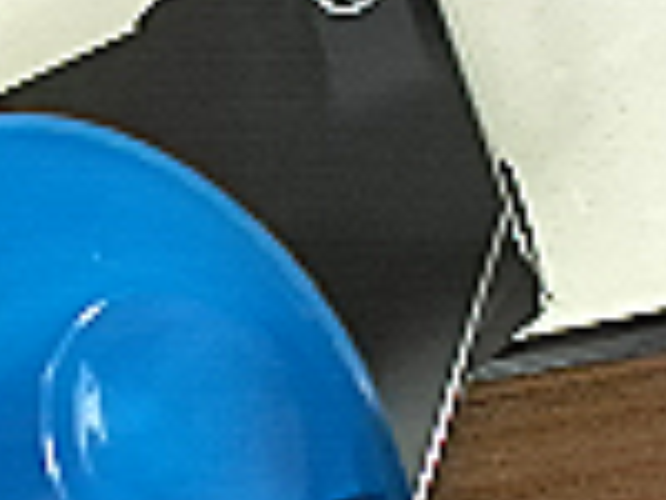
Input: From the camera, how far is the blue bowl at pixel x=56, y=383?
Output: Approximately 18.6 cm.
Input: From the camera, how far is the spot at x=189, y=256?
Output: Approximately 16.6 cm.
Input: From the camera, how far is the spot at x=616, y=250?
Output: Approximately 62.8 cm.
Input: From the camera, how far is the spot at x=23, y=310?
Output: Approximately 18.1 cm.
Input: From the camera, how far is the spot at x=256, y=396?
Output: Approximately 16.7 cm.
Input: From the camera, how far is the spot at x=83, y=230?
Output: Approximately 16.9 cm.
